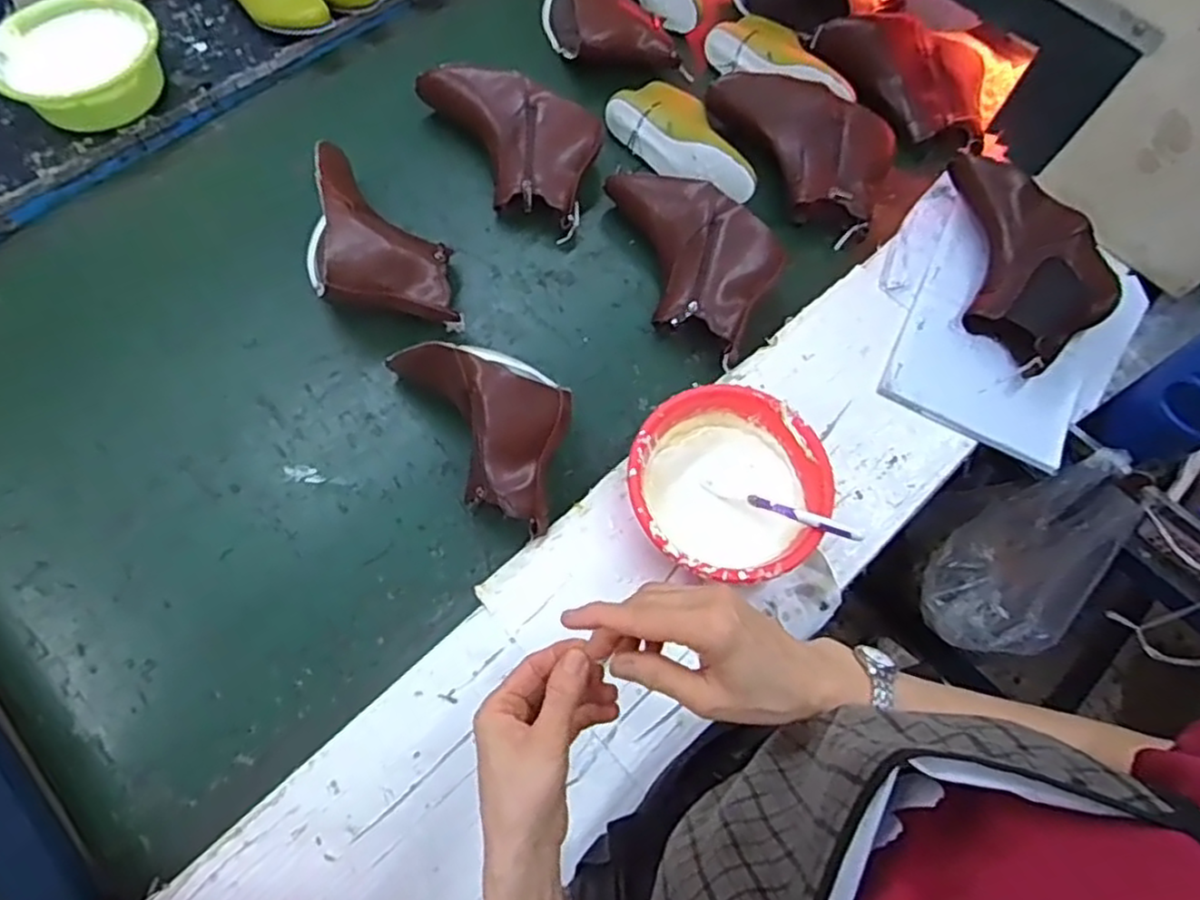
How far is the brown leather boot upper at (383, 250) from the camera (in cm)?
81.2
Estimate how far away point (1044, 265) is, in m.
0.790
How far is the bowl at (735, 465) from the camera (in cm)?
69.7
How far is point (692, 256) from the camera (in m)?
0.807
